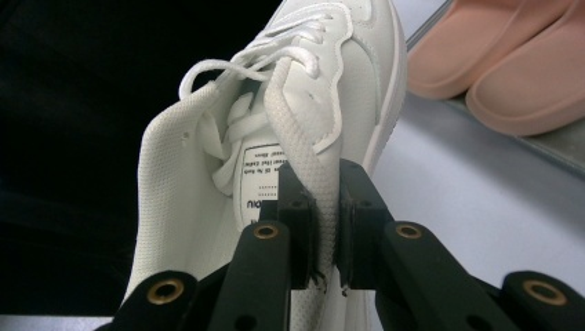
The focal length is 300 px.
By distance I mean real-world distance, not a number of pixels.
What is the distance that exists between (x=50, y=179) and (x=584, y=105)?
5.021ft

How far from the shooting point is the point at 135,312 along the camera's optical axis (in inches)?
1.96

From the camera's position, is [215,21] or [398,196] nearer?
[398,196]

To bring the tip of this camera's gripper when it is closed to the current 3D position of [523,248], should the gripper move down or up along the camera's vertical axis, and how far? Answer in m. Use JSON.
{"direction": "down", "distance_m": 0.067}

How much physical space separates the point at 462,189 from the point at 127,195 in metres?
1.415

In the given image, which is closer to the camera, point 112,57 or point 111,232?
point 112,57

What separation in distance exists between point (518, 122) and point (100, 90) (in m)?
1.218

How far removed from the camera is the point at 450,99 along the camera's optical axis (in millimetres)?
348

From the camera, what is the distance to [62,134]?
1.099 m

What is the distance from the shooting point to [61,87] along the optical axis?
1.011m

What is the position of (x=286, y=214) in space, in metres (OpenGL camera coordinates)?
(-0.001, -0.012, -0.076)

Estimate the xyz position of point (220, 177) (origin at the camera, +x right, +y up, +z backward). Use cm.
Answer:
(-3.8, -0.6, -15.8)

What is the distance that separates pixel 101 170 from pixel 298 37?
135.7 centimetres

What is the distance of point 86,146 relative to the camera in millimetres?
1162

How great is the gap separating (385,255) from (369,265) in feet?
0.036

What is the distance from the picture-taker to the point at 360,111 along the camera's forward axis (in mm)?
143

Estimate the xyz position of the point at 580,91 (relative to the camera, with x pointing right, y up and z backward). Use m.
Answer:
(0.245, 0.062, -0.254)

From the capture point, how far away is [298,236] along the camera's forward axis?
0.253ft

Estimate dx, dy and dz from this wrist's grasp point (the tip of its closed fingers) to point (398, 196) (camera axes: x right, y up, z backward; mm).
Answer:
(113, -30, -233)

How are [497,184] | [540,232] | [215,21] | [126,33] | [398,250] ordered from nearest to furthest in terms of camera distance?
[398,250], [540,232], [497,184], [126,33], [215,21]

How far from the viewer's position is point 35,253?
117.8cm

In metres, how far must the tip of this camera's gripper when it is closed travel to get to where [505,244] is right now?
0.250

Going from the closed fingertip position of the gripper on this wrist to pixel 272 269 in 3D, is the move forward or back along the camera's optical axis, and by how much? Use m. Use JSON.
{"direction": "back", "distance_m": 0.054}

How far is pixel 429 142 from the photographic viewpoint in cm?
34.9

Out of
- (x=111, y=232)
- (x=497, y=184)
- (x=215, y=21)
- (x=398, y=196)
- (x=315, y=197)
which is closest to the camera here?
(x=315, y=197)

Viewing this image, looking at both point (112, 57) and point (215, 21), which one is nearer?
point (112, 57)

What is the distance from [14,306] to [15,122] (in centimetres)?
72.4
